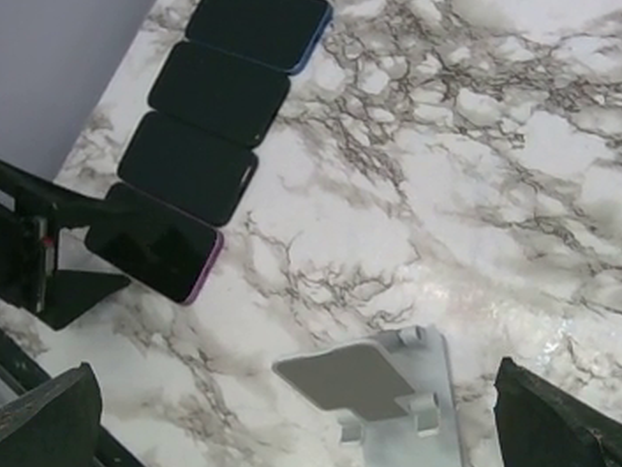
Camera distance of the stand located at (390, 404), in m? 0.403 m
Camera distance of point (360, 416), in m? 0.419 m
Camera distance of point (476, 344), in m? 0.446 m
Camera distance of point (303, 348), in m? 0.508 m
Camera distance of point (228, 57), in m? 0.632 m
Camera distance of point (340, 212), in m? 0.531 m
